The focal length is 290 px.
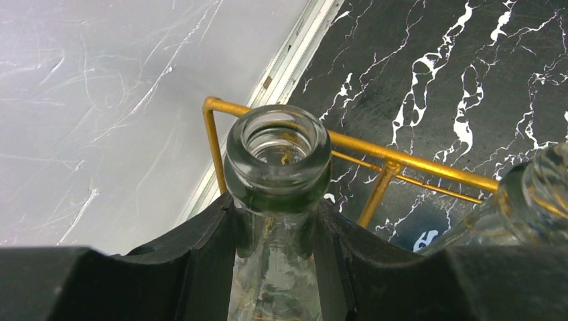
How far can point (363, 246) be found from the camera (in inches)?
3.15

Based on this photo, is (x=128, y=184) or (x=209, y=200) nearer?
(x=128, y=184)

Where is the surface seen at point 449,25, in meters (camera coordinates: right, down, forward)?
(0.173, -0.141, 0.290)

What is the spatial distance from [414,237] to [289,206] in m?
0.25

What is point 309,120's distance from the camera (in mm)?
97

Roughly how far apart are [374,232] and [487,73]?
0.642ft

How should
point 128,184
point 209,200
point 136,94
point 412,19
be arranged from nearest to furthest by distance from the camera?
point 136,94, point 128,184, point 412,19, point 209,200

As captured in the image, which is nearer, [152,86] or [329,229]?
[329,229]

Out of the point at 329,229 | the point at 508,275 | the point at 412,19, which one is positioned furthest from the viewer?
the point at 412,19

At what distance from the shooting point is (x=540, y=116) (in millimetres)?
272

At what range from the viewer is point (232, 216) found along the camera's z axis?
0.13m

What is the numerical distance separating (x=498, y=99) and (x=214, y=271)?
31.5 cm

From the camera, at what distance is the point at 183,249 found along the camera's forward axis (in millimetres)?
77

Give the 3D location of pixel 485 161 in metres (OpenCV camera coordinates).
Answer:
(0.205, -0.002, 0.284)

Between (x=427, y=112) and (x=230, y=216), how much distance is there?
25.4 centimetres

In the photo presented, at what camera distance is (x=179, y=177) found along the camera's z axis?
0.34m

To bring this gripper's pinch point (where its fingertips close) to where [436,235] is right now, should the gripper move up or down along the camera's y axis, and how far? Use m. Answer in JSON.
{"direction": "down", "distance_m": 0.056}

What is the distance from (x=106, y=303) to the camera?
4.3cm

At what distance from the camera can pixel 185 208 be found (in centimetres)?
38.9

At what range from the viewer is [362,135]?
314 millimetres

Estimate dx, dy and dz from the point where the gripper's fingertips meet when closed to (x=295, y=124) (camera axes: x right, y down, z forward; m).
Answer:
(0.008, -0.031, -0.051)

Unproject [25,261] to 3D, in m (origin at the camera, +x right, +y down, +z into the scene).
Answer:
(-0.029, 0.011, 0.033)

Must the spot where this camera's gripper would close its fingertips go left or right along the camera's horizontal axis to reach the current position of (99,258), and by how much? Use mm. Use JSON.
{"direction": "left", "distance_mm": 23}

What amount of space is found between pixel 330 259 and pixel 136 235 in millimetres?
293

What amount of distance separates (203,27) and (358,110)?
17.6 centimetres

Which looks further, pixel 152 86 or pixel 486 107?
pixel 486 107

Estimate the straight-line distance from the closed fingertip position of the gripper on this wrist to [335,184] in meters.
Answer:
0.18
